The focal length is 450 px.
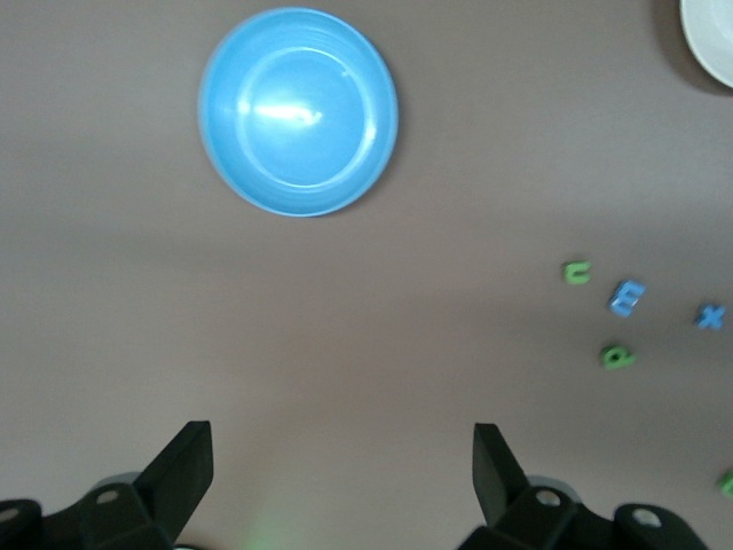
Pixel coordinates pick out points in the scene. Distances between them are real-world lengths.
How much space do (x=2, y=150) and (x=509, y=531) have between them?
0.631 meters

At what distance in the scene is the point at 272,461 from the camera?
585mm

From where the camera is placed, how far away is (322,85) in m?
0.455

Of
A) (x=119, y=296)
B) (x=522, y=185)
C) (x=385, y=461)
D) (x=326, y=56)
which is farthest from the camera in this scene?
(x=385, y=461)

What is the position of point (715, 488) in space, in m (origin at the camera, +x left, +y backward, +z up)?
(-0.437, -0.559, -0.264)

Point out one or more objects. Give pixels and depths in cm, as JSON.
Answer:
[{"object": "blue plate", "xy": [298, 111], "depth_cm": 46.3}]

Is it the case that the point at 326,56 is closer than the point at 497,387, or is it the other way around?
the point at 326,56

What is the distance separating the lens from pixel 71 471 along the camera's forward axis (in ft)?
1.999

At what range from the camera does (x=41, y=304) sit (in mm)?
544

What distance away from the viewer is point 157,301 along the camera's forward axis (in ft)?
1.751

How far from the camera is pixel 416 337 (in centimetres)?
52.7

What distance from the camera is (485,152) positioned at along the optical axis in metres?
0.468

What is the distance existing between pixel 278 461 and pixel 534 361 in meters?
0.351

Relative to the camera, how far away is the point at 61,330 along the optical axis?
55.2 centimetres

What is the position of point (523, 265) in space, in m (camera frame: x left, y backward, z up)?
(-0.173, -0.497, 0.016)

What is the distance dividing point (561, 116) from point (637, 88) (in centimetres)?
7.7

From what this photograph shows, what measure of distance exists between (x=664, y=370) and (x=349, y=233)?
15.96 inches

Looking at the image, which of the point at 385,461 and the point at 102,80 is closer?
the point at 102,80
